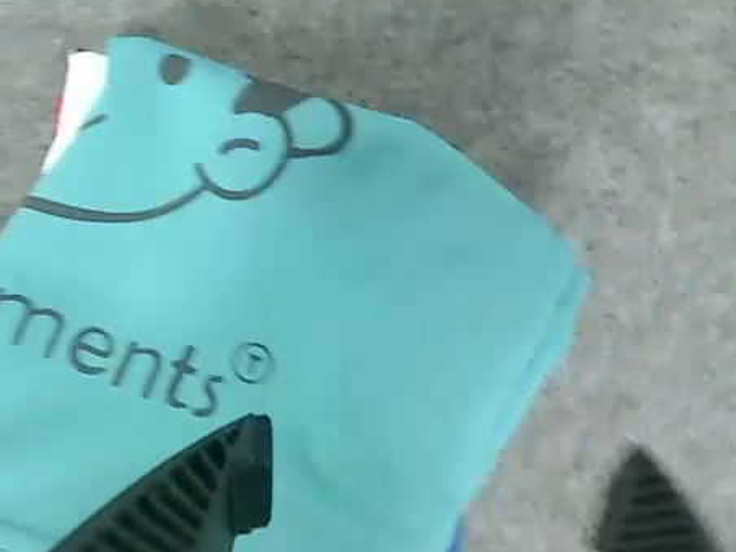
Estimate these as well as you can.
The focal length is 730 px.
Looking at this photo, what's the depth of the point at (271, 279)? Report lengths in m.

Close to 0.210 m.

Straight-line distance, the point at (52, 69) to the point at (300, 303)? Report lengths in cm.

Approximately 13.1 cm.

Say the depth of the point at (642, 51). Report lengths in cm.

The point at (642, 51) sits about 30.3 cm away.

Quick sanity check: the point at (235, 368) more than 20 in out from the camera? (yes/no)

No.

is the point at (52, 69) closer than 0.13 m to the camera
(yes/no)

No.

